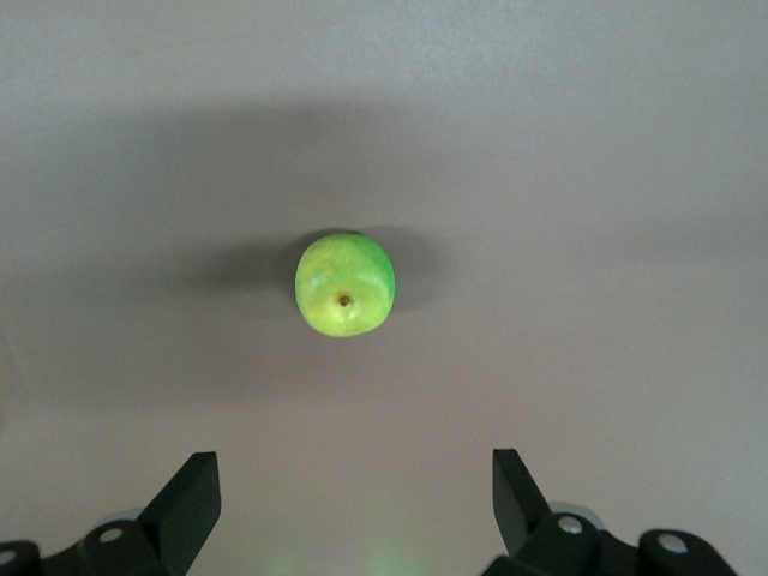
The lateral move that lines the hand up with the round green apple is two centimetres to the left.
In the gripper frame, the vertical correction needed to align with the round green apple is four centimetres up.
